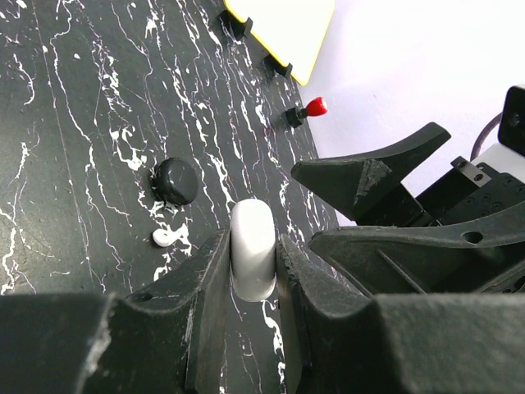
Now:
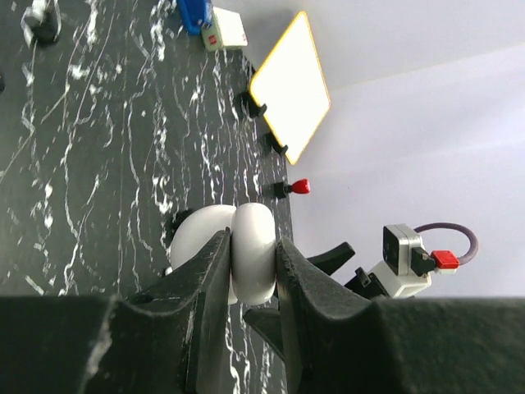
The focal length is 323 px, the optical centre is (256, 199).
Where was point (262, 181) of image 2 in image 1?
[269, 111]
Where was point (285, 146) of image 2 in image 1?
[289, 65]
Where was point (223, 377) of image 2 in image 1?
[257, 330]
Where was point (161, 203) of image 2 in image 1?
[129, 159]
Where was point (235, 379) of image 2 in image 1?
[273, 329]
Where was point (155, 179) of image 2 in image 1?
[114, 132]
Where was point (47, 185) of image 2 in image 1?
out of view
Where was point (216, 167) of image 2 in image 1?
[201, 105]
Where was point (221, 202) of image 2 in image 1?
[215, 144]
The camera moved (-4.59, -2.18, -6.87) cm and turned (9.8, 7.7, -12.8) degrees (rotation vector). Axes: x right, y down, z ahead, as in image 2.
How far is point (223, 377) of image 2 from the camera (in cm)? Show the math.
Same point in image 1: (257, 330)
Lens distortion: small
With the camera's turn undone = (257, 330) rotated by (-9.8, -7.7, 12.8) degrees = (173, 394)
Disparity in x = 173 − 223 = -50 px
Pixels from centre = 173 − 256 = -83 px
Depth = (focal length × move right − pixels from centre × move ahead) ÷ disparity = (323 × (-4.59) − (-83) × (-6.87)) ÷ (-50) = (-1482.57 − 570.21) ÷ (-50) = -2052.78 ÷ (-50) = 41.1 cm
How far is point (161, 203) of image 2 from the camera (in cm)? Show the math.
Same point in image 1: (129, 159)
Lens distortion: small
With the camera's turn undone = (129, 159) rotated by (-9.8, -7.7, 12.8) degrees = (85, 180)
Disparity in x = 85 − 161 = -76 px
Pixels from centre = 85 − 256 = -171 px
Depth = (focal length × move right − pixels from centre × move ahead) ÷ disparity = (323 × (-4.59) − (-171) × (-6.87)) ÷ (-76) = (-1482.57 − 1174.77) ÷ (-76) = -2657.34 ÷ (-76) = 35.0 cm
